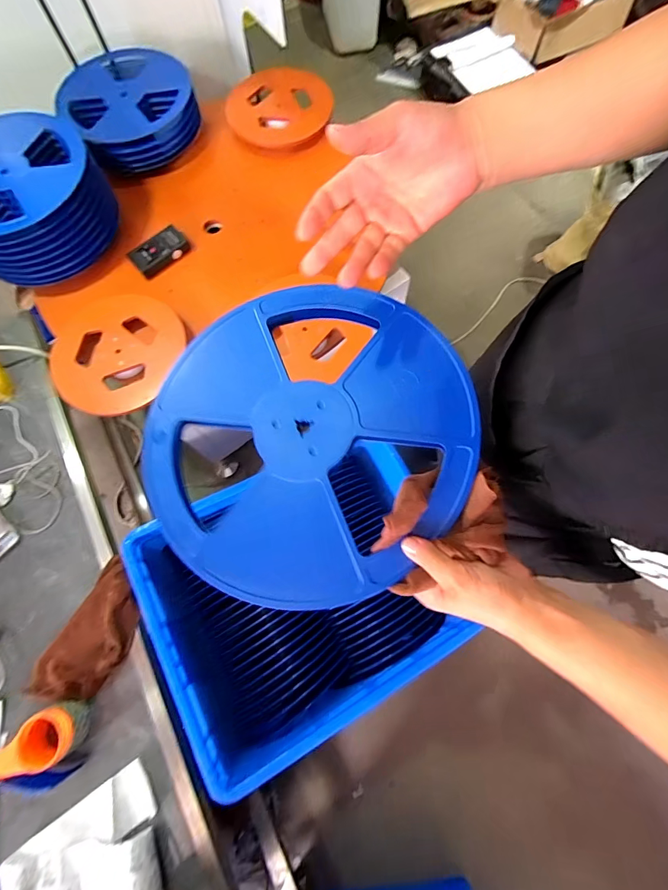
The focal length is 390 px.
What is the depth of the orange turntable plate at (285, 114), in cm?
99.9
